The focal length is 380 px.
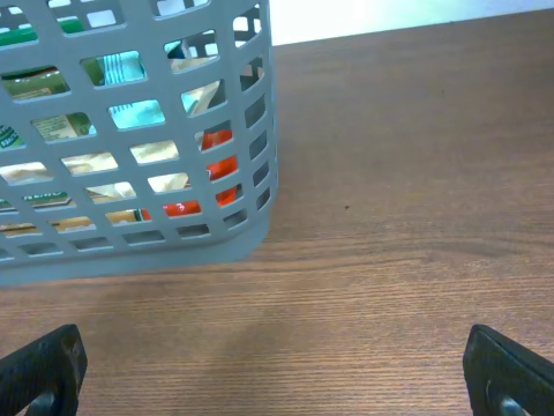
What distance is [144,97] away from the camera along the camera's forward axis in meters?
0.169

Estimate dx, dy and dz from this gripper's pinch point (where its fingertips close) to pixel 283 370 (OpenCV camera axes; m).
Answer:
(0.004, 0.063, 0.130)

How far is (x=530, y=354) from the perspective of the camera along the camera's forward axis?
0.076 metres

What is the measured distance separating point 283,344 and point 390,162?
0.196m

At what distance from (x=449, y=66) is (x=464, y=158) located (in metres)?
0.180

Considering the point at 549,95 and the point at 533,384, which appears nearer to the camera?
the point at 533,384

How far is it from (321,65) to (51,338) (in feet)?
1.585

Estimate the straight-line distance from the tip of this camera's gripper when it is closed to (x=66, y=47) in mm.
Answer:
141

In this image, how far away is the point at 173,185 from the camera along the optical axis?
0.222 m

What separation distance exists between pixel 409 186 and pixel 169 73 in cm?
22.8

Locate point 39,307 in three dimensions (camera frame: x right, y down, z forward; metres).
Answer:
(-0.180, 0.076, 0.282)

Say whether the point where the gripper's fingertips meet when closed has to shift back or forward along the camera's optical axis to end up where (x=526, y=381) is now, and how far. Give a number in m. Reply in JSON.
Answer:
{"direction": "back", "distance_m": 0.023}

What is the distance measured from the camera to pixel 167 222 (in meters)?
0.239

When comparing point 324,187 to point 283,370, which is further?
point 324,187

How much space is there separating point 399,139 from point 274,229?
160mm

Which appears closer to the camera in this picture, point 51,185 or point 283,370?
point 51,185

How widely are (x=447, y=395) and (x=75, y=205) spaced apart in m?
0.241

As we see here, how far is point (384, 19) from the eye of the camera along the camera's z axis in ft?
1.790

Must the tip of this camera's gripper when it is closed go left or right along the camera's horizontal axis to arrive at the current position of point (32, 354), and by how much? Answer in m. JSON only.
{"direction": "left", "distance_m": 0.049}

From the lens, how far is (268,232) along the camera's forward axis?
30.4cm

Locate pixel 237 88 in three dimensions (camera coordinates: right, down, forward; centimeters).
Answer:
(-1.9, -5.7, 17.7)

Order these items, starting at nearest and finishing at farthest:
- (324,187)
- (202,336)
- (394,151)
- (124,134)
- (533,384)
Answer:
1. (533,384)
2. (124,134)
3. (202,336)
4. (324,187)
5. (394,151)

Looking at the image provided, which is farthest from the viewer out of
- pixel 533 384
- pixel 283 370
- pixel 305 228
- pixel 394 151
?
pixel 394 151

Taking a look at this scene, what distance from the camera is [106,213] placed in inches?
8.86

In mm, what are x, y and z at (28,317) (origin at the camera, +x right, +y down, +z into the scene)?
(-186, 81, 277)

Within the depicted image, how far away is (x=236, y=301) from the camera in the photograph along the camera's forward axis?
0.862 feet

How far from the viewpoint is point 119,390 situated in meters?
0.230
